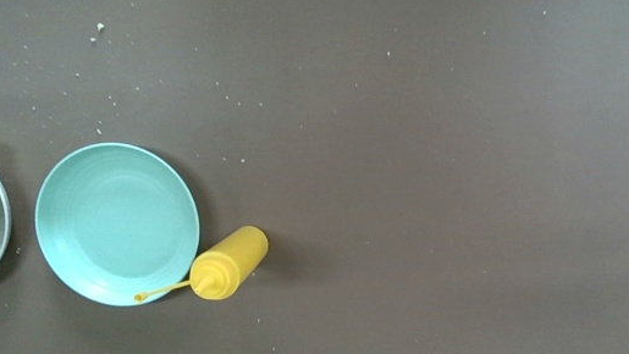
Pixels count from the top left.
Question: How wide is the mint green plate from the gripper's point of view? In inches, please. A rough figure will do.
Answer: 8 in

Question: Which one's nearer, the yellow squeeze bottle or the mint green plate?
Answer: the yellow squeeze bottle

